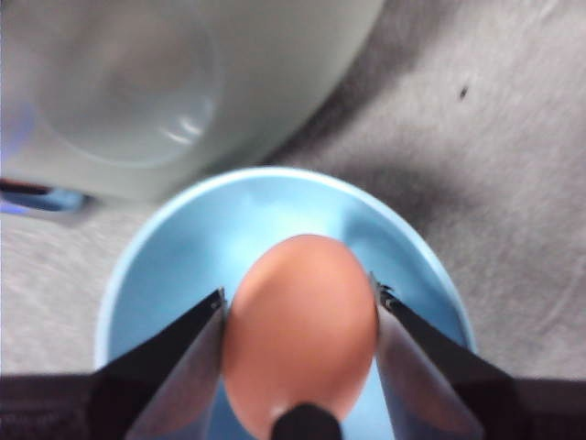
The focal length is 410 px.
Find the distance between the brown egg located at (300, 326) and the camera.
A) 4.0 inches
B) 1.0 inches
C) 0.5 inches
D) 2.0 inches

A) 4.0 inches

how much farther is the point at (194, 230) compared to the point at (52, 28)
A) 3.0 inches
B) 6.0 inches
C) 4.3 inches

A) 3.0 inches

What's the distance from my viewpoint to the point at (360, 421)?
A) 12.1 inches
B) 1.4 inches
C) 5.9 inches
D) 2.9 inches

C) 5.9 inches

For this image, is the camera closer to the point at (208, 321) or not, when compared with the point at (21, 223)?
A) Yes
B) No

A) Yes

depth check: the point at (472, 27) vs the point at (218, 38), which is farther
A) the point at (218, 38)
B) the point at (472, 27)

B) the point at (472, 27)

